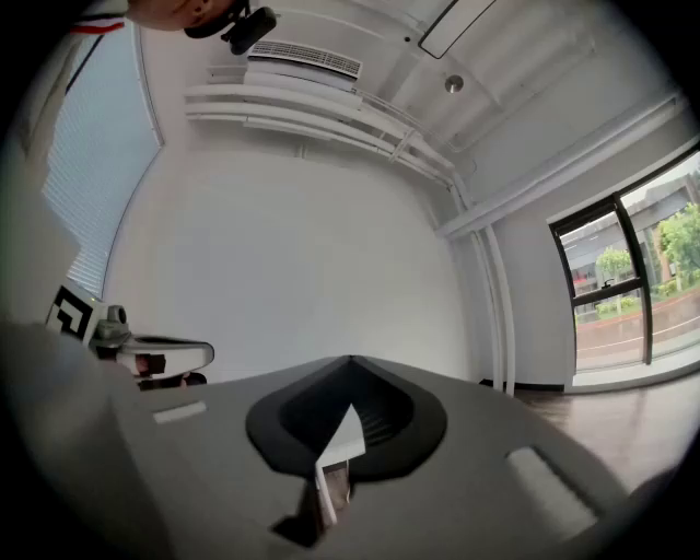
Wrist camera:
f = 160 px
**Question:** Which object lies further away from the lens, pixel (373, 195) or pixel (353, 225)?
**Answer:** pixel (373, 195)

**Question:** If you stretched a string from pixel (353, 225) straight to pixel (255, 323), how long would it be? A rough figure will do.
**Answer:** 3 feet

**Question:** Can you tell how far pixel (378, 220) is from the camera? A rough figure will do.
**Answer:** 5 feet

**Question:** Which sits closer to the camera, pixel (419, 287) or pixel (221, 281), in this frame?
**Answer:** pixel (221, 281)

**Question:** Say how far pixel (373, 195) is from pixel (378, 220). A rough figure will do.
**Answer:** 1 foot

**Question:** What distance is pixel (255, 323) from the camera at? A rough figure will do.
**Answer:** 3 feet

